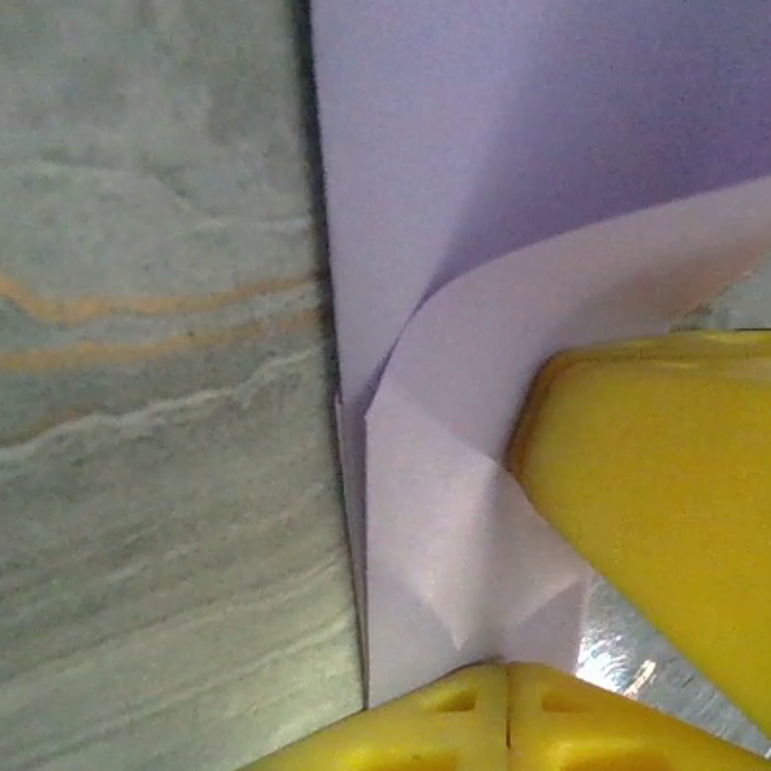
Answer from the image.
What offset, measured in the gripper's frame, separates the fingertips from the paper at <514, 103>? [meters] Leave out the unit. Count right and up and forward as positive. (0.001, 0.068, -0.001)
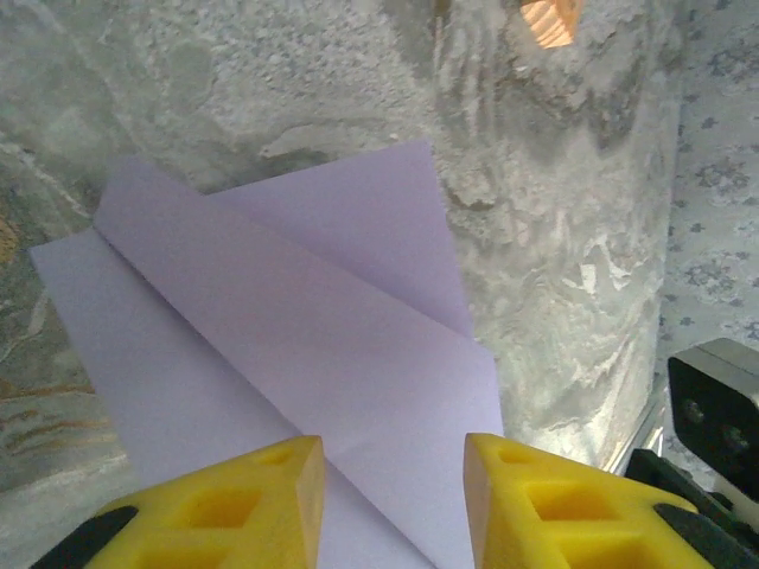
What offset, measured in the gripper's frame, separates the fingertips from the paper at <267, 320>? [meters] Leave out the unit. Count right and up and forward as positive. (-0.030, 0.016, 0.027)
